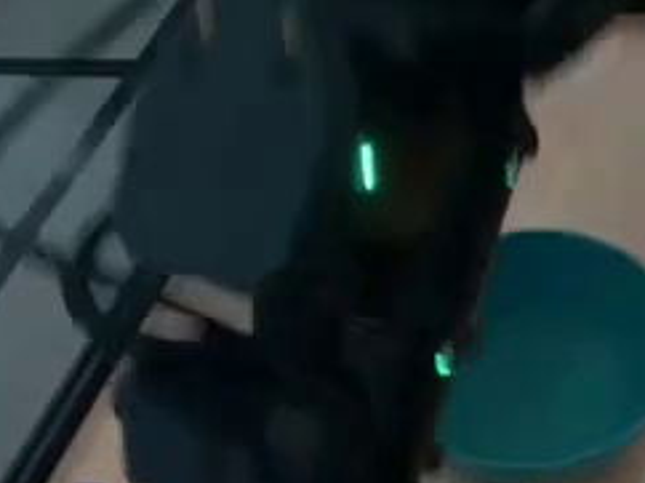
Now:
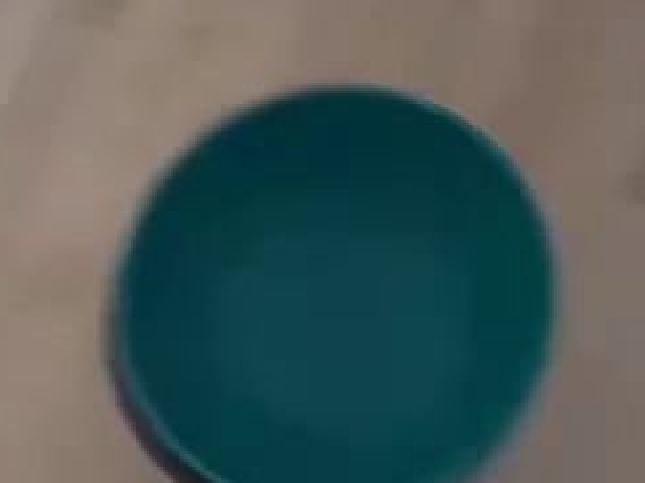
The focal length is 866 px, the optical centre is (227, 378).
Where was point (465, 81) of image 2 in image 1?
out of view
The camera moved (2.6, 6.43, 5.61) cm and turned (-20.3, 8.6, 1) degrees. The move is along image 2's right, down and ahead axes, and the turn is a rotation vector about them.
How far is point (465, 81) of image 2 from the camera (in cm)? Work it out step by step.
In image 1: out of view, so can't triangulate
Depth ≈ 40.3 cm
